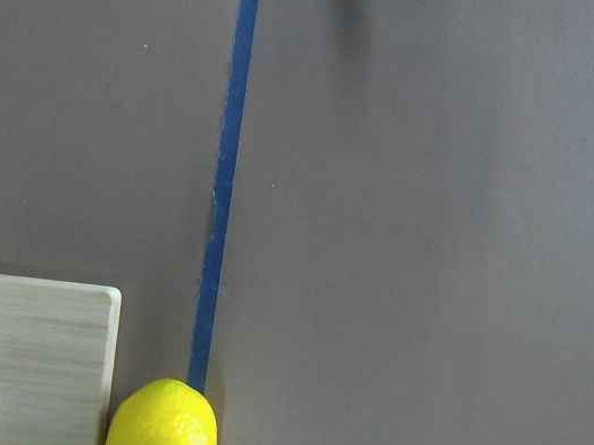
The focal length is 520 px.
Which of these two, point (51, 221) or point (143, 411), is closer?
point (143, 411)

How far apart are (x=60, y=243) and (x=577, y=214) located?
11.15 inches

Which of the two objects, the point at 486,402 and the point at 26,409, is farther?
the point at 486,402

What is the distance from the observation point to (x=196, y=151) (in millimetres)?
280

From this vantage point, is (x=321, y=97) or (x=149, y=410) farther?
(x=321, y=97)

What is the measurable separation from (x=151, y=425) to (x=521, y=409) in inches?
7.73

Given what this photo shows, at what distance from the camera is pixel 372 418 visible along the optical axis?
0.937ft

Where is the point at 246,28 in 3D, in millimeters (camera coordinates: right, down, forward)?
(-27, -105, 280)

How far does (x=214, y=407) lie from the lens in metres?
0.283

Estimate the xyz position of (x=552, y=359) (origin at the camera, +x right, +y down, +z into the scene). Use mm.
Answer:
(142, 76, 288)

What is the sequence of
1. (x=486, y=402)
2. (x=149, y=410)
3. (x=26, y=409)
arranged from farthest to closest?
(x=486, y=402) → (x=26, y=409) → (x=149, y=410)

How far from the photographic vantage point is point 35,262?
279 millimetres

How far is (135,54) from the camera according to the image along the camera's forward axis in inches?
10.97

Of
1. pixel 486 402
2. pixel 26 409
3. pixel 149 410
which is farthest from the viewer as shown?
pixel 486 402

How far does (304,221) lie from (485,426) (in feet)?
0.494

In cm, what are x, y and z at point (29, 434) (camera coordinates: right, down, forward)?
(-13.4, 10.6, 26.7)

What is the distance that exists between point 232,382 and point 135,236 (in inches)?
3.69

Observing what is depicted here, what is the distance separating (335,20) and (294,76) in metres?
0.039

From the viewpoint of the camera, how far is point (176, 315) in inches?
11.08

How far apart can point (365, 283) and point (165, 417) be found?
0.119m

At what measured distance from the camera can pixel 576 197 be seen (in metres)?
0.287

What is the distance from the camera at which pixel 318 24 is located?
0.921ft

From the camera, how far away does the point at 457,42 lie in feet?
0.929
